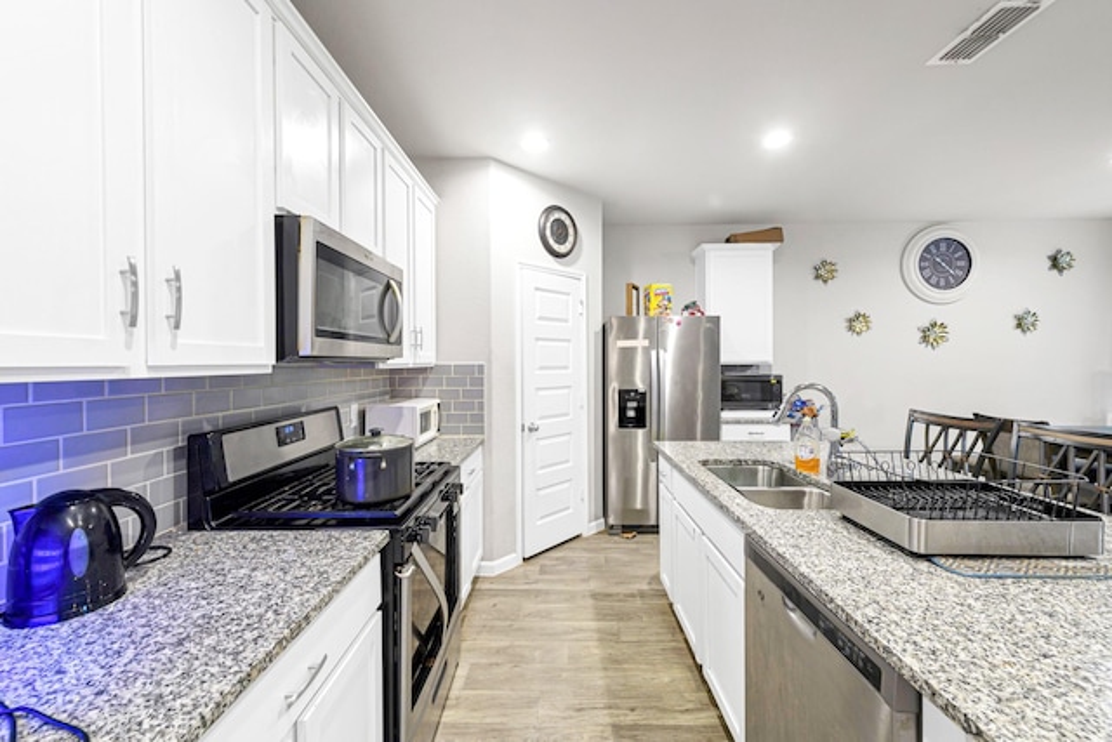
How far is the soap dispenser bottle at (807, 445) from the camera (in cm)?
188.9
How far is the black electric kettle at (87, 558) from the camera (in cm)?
85.2
